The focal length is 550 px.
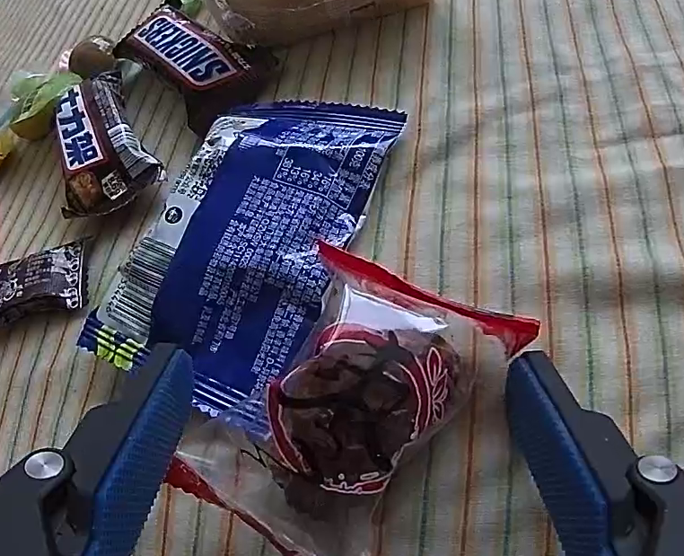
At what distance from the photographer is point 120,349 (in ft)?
0.482

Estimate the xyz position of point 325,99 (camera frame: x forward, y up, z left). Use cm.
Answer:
(18.6, 6.2, 0.6)

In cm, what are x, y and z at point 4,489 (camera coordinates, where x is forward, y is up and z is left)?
(6.7, -3.3, 5.0)

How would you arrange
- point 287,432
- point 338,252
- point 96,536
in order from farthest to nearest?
point 338,252 > point 287,432 > point 96,536

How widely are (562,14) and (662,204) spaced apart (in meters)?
0.088

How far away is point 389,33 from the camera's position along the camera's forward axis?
0.632 feet

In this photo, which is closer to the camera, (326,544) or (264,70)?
(326,544)

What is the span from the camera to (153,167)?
0.597 ft

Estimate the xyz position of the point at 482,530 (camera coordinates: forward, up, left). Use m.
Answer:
(0.111, -0.057, -0.031)

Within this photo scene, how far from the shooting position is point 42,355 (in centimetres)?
16.6

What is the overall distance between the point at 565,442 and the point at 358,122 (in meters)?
0.113

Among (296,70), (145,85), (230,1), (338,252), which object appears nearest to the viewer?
(338,252)

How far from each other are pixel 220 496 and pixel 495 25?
6.89 inches

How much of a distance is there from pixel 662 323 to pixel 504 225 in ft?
0.163

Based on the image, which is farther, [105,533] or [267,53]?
[267,53]

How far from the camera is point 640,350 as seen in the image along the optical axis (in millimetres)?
117

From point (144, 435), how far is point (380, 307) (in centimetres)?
5.3

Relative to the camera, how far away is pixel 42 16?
289 millimetres

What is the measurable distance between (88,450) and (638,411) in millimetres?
112

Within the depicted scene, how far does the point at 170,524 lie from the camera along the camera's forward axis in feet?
0.429

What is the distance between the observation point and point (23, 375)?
164 millimetres

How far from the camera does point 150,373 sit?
10.0cm

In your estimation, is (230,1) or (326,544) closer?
(326,544)
